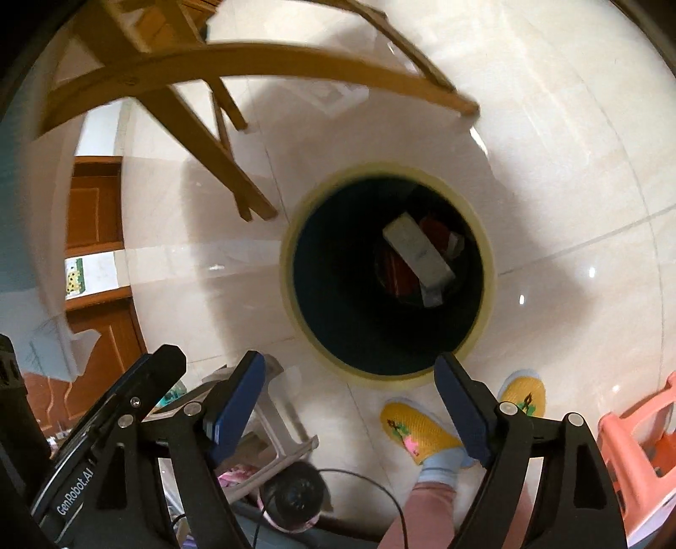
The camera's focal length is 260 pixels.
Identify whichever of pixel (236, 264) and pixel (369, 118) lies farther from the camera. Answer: Pixel (236, 264)
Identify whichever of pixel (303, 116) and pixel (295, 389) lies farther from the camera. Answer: Pixel (295, 389)
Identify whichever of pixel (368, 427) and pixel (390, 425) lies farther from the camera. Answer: Pixel (368, 427)
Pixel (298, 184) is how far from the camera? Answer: 57.3 cm
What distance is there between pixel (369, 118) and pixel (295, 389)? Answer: 72.4 cm
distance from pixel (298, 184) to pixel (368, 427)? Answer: 63.3 cm
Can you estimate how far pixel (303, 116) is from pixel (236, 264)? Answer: 45.8 cm
